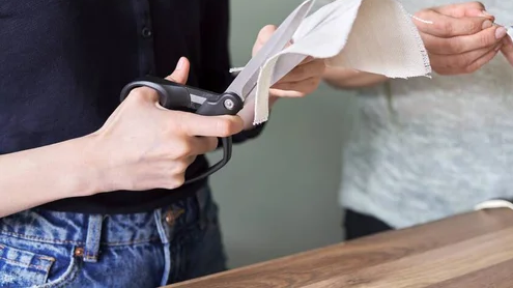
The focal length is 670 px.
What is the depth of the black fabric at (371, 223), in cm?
90.3
